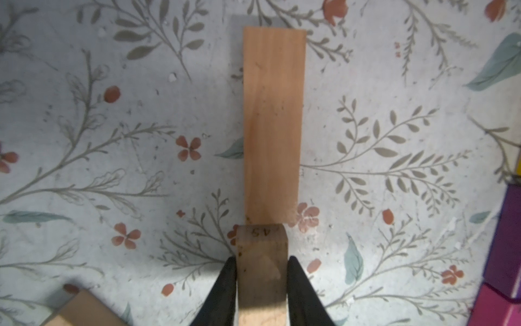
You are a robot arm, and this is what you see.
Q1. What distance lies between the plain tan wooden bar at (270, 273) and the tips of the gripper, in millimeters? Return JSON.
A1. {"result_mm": 17}

